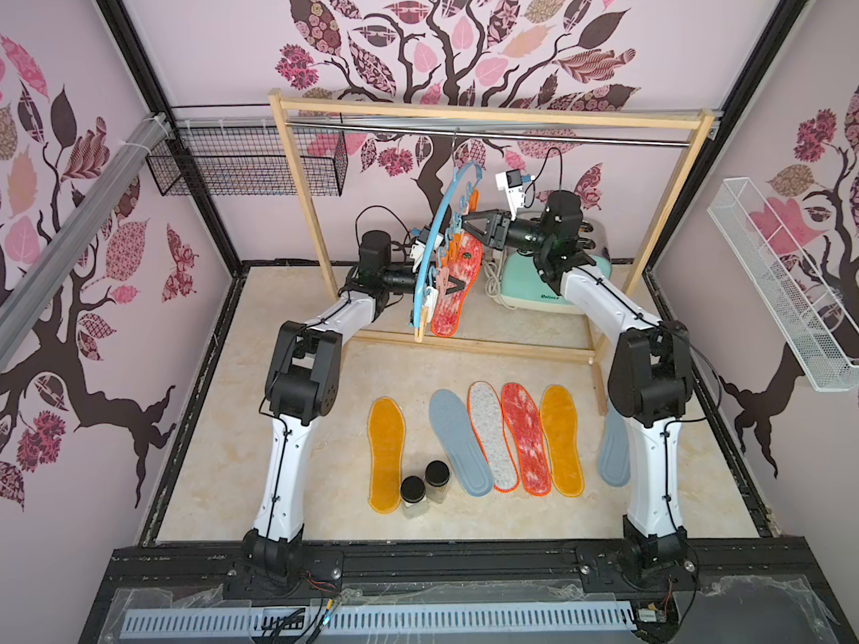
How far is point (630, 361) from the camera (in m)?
0.575
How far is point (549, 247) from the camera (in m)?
0.773
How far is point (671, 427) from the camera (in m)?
0.601
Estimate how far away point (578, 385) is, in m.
0.997
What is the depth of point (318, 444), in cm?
90.9
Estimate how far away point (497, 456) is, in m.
0.884
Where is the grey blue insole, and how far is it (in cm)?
(448, 409), 95.4 cm
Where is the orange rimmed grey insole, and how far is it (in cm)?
(484, 403), 95.6 cm
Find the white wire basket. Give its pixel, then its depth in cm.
(801, 315), 78.2 cm
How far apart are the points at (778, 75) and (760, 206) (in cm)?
25.0
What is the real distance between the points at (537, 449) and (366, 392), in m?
0.389
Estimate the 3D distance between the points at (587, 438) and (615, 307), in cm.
38.8
